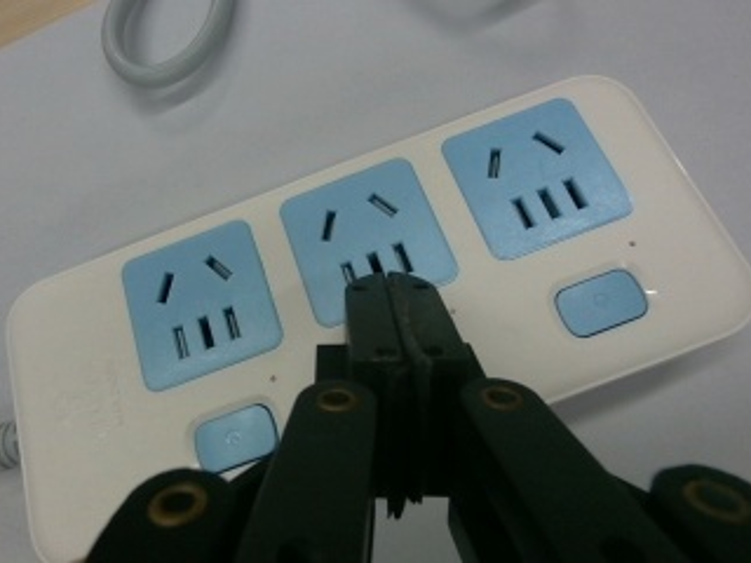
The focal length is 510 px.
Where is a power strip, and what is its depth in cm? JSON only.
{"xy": [533, 205], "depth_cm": 11.8}
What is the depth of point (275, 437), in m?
0.110
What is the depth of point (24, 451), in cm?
11.6
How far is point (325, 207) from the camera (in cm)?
12.4
